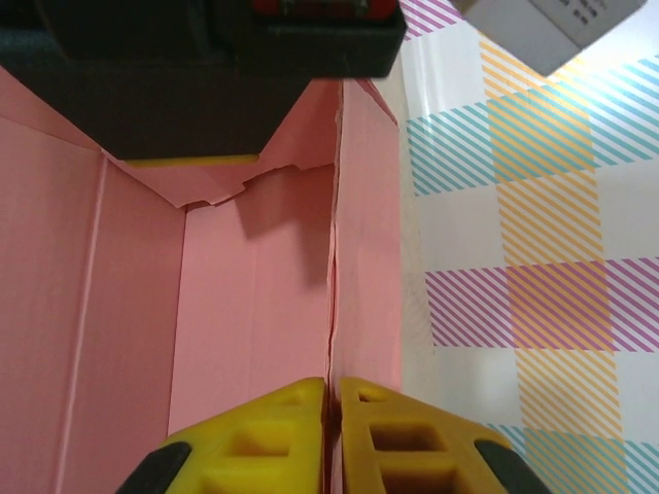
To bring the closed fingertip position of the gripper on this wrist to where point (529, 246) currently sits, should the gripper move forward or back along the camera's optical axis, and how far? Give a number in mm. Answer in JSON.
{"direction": "forward", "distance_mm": 309}

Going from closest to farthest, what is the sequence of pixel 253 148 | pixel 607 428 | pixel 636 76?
pixel 253 148 < pixel 636 76 < pixel 607 428

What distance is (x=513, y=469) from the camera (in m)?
0.056

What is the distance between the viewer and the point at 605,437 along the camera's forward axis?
382 mm

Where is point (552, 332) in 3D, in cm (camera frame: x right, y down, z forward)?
(22.6, 8.4, 39.8)

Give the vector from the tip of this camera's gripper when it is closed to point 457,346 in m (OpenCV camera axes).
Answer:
(0.147, 0.074, 0.357)

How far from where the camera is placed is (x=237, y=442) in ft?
0.226

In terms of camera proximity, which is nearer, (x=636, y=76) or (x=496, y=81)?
(x=636, y=76)

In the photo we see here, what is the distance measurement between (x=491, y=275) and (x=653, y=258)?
13.5cm

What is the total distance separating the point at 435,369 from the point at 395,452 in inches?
16.07

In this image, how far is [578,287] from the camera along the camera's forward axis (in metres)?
0.383

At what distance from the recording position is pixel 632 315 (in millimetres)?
362

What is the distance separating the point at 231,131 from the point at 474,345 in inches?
16.28

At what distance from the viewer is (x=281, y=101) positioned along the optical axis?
8.8cm

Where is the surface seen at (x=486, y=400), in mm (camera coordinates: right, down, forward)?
(176, 166, 438)

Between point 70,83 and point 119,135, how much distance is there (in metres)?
0.017

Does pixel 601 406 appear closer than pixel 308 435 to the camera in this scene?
No

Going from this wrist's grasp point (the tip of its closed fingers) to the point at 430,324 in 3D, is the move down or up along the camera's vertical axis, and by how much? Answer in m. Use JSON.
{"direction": "down", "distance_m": 0.048}

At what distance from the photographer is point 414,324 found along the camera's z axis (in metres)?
0.400

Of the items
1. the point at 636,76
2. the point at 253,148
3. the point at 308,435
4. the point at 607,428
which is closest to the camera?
the point at 308,435

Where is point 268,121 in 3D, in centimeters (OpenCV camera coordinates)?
(-1.3, -2.9, 9.4)

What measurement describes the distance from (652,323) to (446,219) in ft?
0.672

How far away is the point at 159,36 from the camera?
46mm

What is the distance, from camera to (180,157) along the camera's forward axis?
0.102 metres

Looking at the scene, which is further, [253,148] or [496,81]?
[496,81]

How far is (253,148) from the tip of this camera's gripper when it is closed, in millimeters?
65

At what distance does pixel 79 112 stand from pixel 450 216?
0.405 metres
